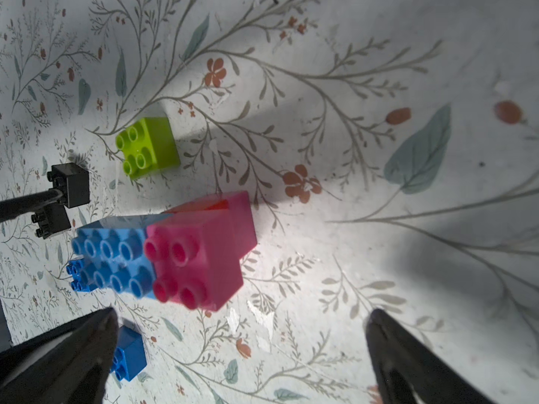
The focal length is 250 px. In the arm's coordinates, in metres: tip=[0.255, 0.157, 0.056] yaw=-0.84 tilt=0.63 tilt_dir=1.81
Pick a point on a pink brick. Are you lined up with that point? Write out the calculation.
Pink brick: at (192, 250)
Going straight down, the gripper lands at: (297, 263)
Offset right in the picture ~ -0.017 m
Offset up in the picture ~ 0.026 m
Picture right, in the arm's axes = (cos(yaw), sin(yaw)) = (cos(-0.84), sin(-0.84)) = (0.667, -0.745)
Picture up, in the arm's axes = (-sin(yaw), cos(yaw)) = (0.745, 0.667)
Move = offset right * picture right + offset up * picture up = -0.017 * (0.667, -0.745) + 0.026 * (0.745, 0.667) = (0.008, 0.030) m
Goal = tip + move = (0.255, 0.157) + (0.008, 0.030) = (0.263, 0.187) m
Length of the move = sqrt(0.008**2 + 0.030**2) = 0.031 m
Lined up (within 0.02 m)? 0.031 >= 0.02, so no
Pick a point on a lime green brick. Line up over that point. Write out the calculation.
Lime green brick: at (147, 144)
Going straight down, the gripper lands at: (297, 263)
Offset right in the picture ~ -0.092 m
Offset up in the picture ~ 0.057 m
Picture right, in the arm's axes = (cos(yaw), sin(yaw)) = (cos(-0.84), sin(-0.84)) = (0.667, -0.745)
Picture up, in the arm's axes = (-sin(yaw), cos(yaw)) = (0.745, 0.667)
Move = offset right * picture right + offset up * picture up = -0.092 * (0.667, -0.745) + 0.057 * (0.745, 0.667) = (-0.019, 0.107) m
Goal = tip + move = (0.255, 0.157) + (-0.019, 0.107) = (0.236, 0.264) m
Length of the move = sqrt((-0.019)**2 + 0.107**2) = 0.109 m
Lined up to begin with (within 0.02 m)? 0.109 >= 0.02, so no
